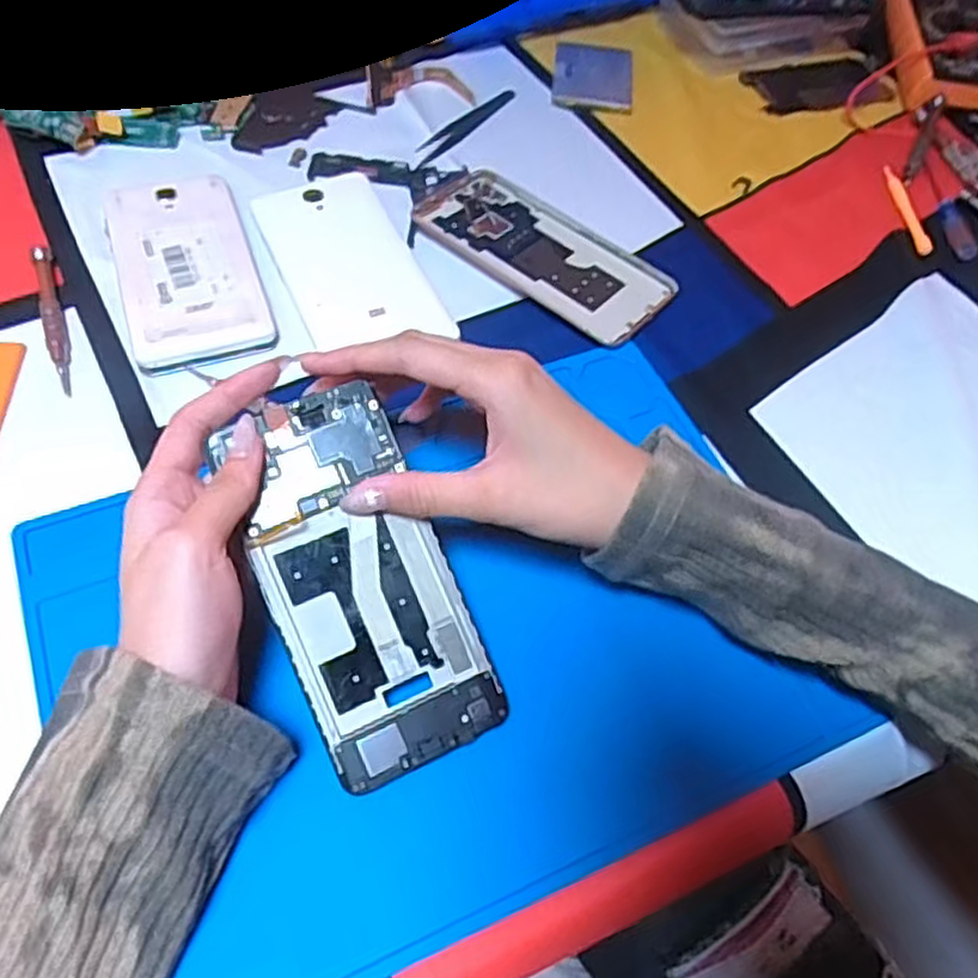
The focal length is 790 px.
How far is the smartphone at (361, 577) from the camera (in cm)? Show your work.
Edges: (267, 403), (423, 764)
True size across the line of sight ≈ 15.6 cm
Size in the image = √((423 - 267)² + (764 - 403)²) = 393 px
Depth = focal length · true size / size in the image = 790 · 15.6 / 393 = 31.4 cm
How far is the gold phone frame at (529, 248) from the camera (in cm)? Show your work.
Edges: (430, 186), (652, 318)
True size across the line of sight ≈ 15.4 cm
Size in the image = √((652 - 430)² + (318 - 186)²) = 258 px
Depth = focal length · true size / size in the image = 790 · 15.4 / 258 = 47.2 cm
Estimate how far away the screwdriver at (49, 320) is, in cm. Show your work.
Edges: (38, 246), (70, 396)
True size across the line of sight ≈ 8.1 cm
Size in the image = √((70 - 38)² + (396 - 246)²) = 153 px
Depth = focal length · true size / size in the image = 790 · 8.1 / 153 = 41.8 cm
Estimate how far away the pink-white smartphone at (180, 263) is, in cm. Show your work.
Edges: (170, 184), (209, 361)
True size across the line of sight ≈ 10.1 cm
Size in the image = √((209 - 170)² + (361 - 184)²) = 181 px
Depth = focal length · true size / size in the image = 790 · 10.1 / 181 = 44.1 cm
